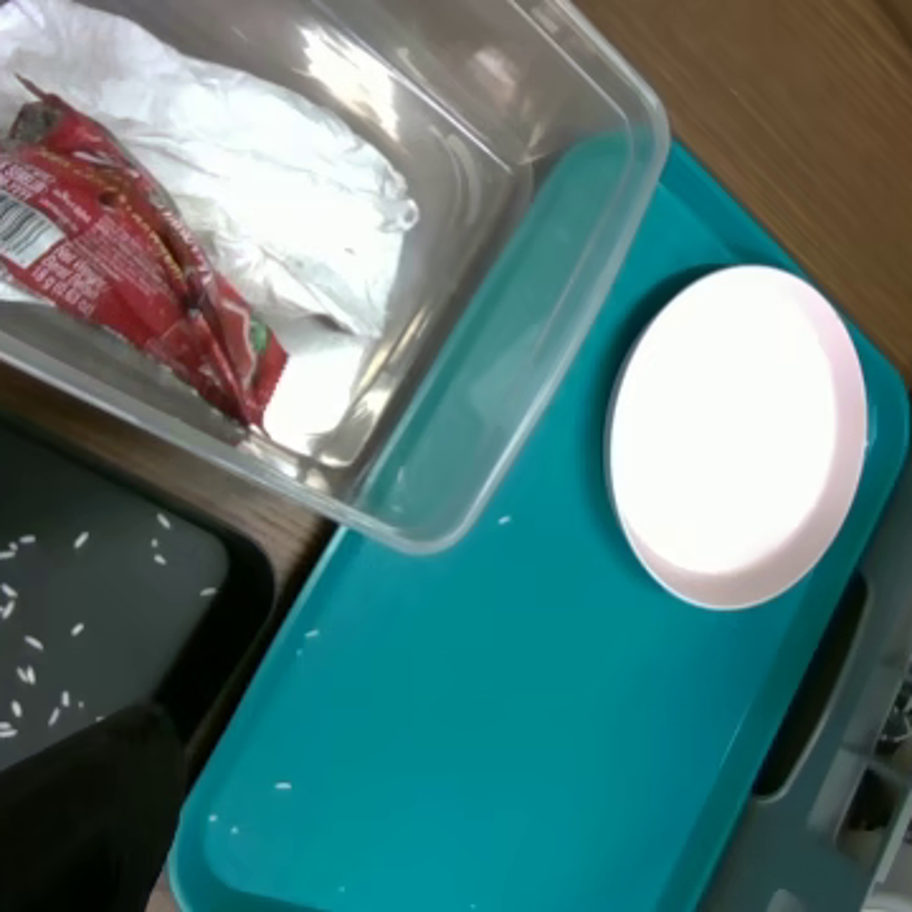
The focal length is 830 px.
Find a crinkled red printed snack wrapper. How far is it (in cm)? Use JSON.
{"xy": [36, 198], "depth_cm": 24.1}
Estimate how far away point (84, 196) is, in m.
0.246
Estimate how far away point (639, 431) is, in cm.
42.0
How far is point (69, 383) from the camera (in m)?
0.253
